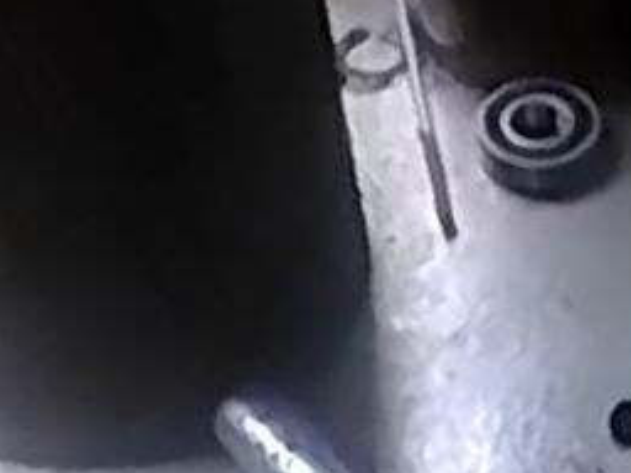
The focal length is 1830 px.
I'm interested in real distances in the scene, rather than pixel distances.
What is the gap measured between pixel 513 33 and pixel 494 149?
1.42 inches

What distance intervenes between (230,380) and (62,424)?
42 millimetres

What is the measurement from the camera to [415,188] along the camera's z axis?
20.03 inches

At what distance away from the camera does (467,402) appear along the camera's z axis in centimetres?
46.0

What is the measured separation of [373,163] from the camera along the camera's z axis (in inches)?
20.37

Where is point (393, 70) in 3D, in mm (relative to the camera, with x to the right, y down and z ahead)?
(23, -49, 542)

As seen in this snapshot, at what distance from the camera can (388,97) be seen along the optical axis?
535 millimetres

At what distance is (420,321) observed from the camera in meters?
0.48

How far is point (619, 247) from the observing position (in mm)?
485

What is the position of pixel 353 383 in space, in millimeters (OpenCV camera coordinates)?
(10, 37, 467)

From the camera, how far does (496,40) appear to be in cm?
52.2

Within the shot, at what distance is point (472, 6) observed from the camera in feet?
1.70

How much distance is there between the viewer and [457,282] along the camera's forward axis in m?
0.48

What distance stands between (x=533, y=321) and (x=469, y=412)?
32 mm

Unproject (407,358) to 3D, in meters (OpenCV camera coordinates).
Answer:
(0.024, 0.031, 0.472)
